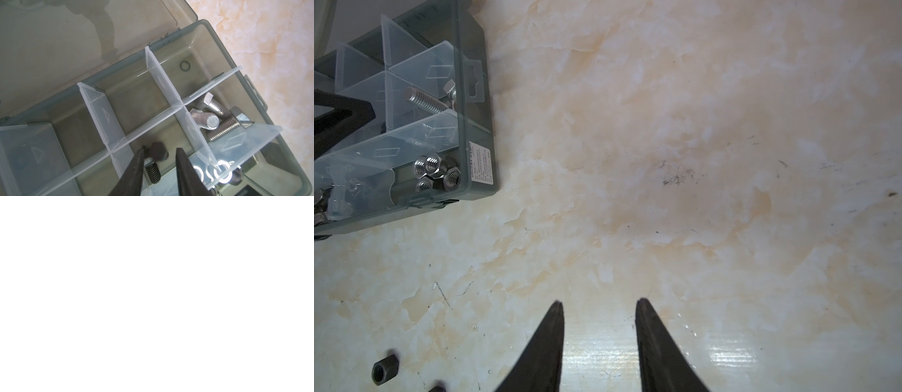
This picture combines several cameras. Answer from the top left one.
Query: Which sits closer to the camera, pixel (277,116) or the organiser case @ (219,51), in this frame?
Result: The organiser case @ (219,51) is nearer.
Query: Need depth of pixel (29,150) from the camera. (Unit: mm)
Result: I'd estimate 102 millimetres.
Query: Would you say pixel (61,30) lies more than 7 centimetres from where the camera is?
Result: yes
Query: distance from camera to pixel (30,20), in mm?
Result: The camera is 157 millimetres from pixel (30,20).
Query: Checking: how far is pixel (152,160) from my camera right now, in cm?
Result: Estimated at 12.2 centimetres.
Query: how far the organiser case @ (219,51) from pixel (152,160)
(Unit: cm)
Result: It comes to 13.9 centimetres.
